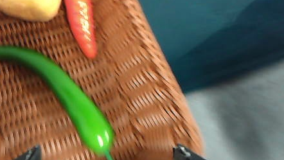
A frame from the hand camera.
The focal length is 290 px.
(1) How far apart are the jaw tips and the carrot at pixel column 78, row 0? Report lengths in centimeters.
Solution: Approximately 21.3 centimeters
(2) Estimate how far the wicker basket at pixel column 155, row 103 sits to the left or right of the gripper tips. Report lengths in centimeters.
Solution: Right 4.6 centimeters
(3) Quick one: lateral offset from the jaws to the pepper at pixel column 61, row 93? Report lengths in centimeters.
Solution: Left 4.4 centimeters
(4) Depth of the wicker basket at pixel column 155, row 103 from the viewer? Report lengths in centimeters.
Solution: Approximately 28.4 centimeters
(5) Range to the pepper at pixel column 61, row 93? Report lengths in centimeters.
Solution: Approximately 27.9 centimeters
